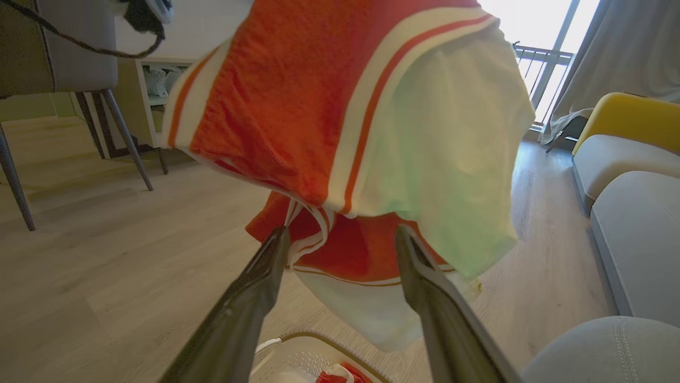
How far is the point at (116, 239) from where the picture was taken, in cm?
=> Close to 82.6 centimetres.
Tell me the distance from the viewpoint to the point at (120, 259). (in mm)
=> I'd estimate 752 millimetres.
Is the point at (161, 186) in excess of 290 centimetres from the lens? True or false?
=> false
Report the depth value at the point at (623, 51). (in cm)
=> Close to 253.2 centimetres.
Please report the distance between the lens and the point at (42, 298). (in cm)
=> Depth: 60.9 centimetres.
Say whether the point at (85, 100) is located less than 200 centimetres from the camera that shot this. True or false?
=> true
